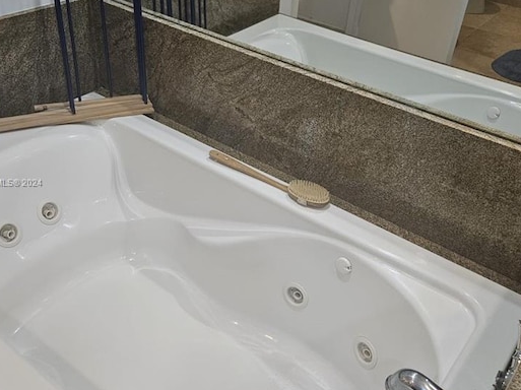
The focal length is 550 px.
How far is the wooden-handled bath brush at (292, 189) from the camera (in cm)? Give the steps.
Opposite edges: (210, 160), (330, 201)
Physical size across the view ≈ 33.1 cm
Apparent size = √((330 - 210)² + (201 - 160)²) = 127 px
Depth = focal length × physical size / apparent size = 550 × 33.1 / 127 = 143.3 cm
